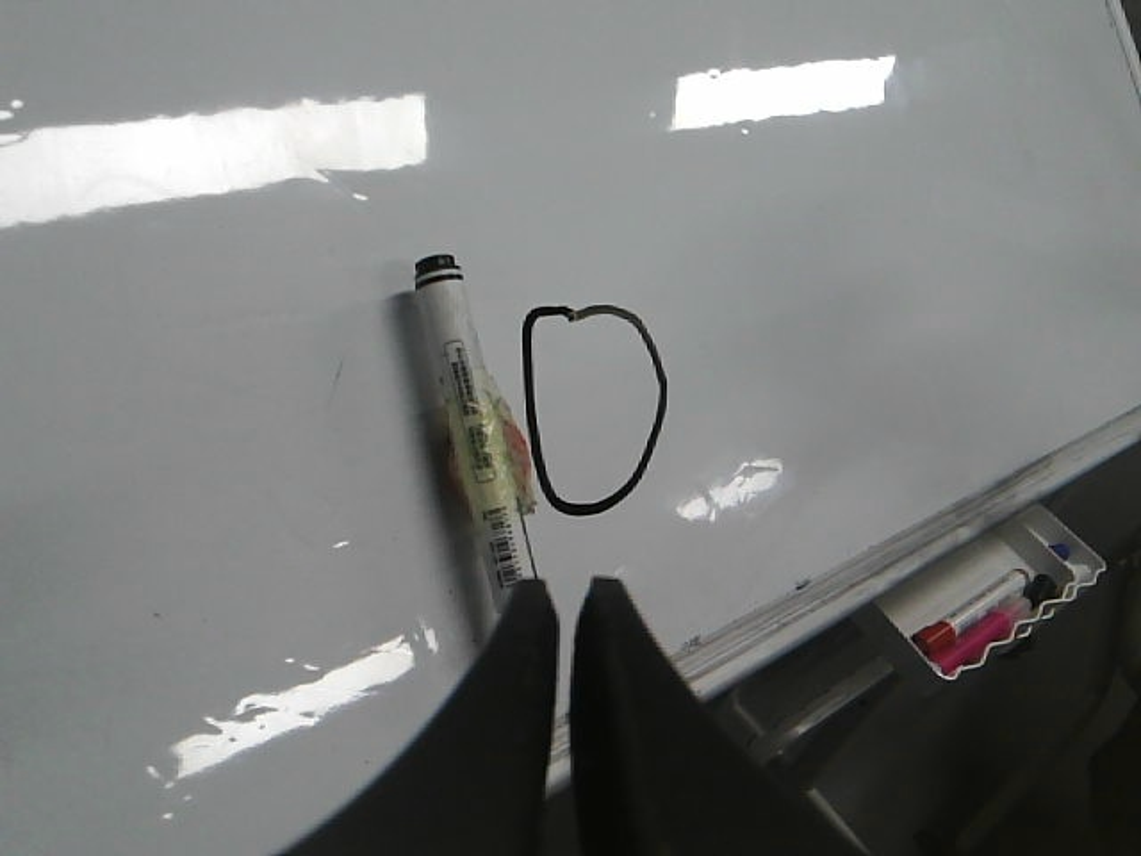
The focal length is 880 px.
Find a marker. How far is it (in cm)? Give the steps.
Position in the image: (476, 411)
Edges: (450, 436), (511, 421)
Size in pixels = sqrt((511 - 450)^2 + (436 - 421)^2) = 63 px
Physical size ≈ 2.1 cm
Depth = focal length * physical size / size in pixels = 880 * 2.1 / 63 = 29.3 cm
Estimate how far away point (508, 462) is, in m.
0.270
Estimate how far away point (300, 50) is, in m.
0.286
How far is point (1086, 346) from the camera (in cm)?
55.0
